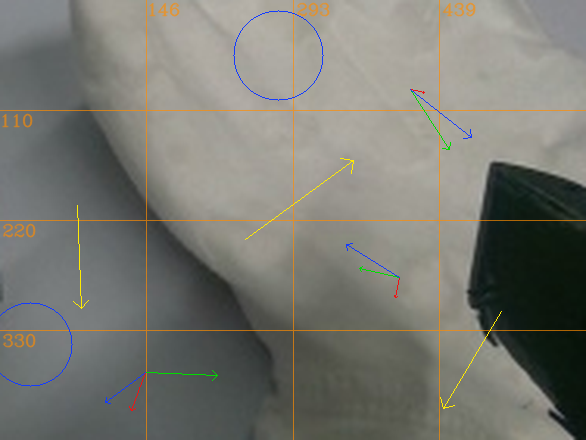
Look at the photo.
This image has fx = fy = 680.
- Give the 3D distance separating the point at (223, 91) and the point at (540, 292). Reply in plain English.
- It's about 6.8cm.
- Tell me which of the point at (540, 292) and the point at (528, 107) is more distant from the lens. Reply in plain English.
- I think the point at (528, 107).
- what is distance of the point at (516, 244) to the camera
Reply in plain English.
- The depth is 9.3cm.
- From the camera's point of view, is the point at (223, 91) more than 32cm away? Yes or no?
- no
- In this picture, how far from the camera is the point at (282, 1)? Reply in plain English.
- Its depth is about 15.5cm.
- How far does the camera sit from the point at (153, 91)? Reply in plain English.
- Looks like 11.6cm.
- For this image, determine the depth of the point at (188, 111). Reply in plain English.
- Estimated at 11.9cm.
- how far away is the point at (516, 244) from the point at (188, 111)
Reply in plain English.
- They're about 5.8cm apart.
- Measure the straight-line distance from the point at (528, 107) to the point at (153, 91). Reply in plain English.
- Estimated: 10.4cm.
